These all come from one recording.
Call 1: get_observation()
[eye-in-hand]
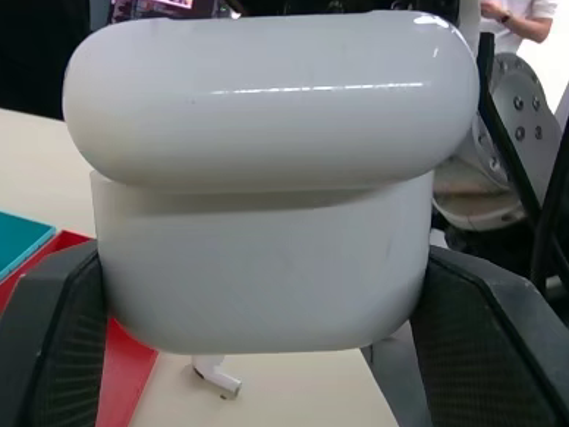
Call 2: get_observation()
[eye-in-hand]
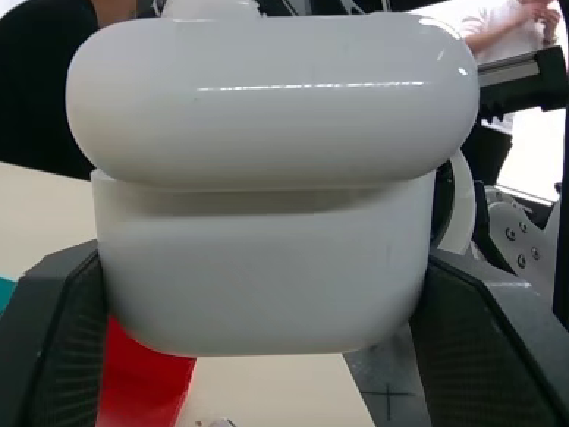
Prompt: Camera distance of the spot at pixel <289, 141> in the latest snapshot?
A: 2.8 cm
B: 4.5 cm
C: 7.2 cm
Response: C

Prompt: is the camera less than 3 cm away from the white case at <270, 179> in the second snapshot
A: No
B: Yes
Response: A

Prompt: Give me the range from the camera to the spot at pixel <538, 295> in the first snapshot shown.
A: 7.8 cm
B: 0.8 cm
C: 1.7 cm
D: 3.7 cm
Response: A

